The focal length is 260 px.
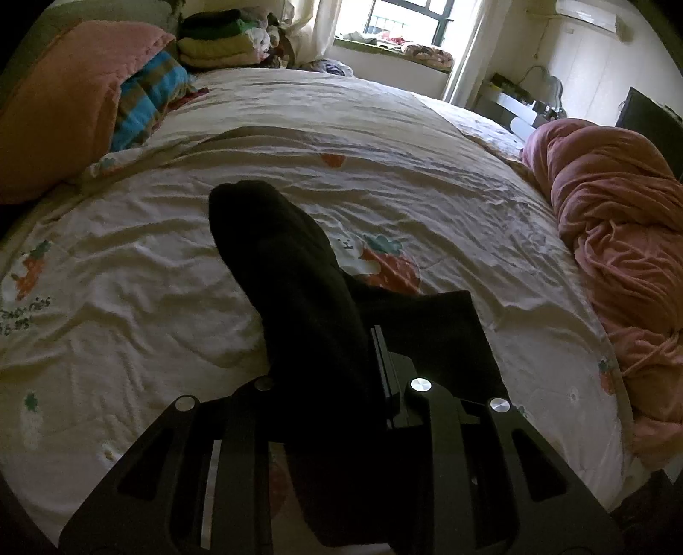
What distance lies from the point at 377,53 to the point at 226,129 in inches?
94.93

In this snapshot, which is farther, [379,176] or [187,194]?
[379,176]

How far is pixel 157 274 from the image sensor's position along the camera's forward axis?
25.7 centimetres

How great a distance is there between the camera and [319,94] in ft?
2.77

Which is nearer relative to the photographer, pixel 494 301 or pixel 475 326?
pixel 475 326

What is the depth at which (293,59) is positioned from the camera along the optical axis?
65.71 inches

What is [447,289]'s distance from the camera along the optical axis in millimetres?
336

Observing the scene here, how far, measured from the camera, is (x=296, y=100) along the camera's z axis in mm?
751

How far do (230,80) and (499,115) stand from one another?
267.8 centimetres

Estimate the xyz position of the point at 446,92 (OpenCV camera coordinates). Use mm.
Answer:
(1095, -1877, 2114)

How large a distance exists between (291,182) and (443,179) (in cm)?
31.9

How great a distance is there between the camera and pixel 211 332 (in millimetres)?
239

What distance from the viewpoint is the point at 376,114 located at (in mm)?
780

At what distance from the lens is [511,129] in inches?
72.86

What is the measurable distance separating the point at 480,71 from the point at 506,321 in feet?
9.40

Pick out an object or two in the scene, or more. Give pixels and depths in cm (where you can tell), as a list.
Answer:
- bed cover (384, 179): 46.2 cm
- black garment (290, 265)
- pink quilt (618, 238)

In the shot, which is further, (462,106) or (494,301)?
(462,106)

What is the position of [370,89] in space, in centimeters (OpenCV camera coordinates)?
(14.6, -90.8, 107.3)
